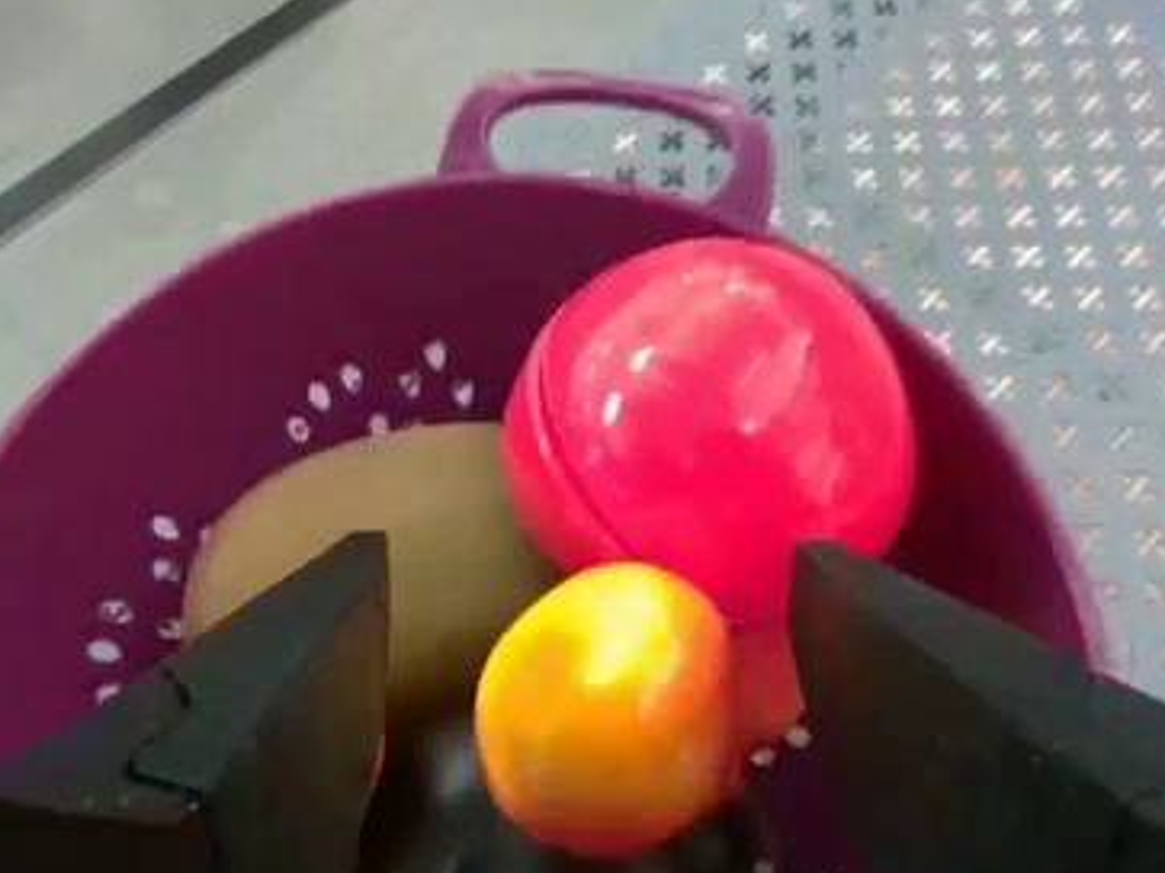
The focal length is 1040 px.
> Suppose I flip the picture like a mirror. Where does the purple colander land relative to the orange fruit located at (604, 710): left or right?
right
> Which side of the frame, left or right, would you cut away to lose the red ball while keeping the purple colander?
right
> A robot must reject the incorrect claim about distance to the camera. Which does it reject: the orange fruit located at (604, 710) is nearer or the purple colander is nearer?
the purple colander is nearer
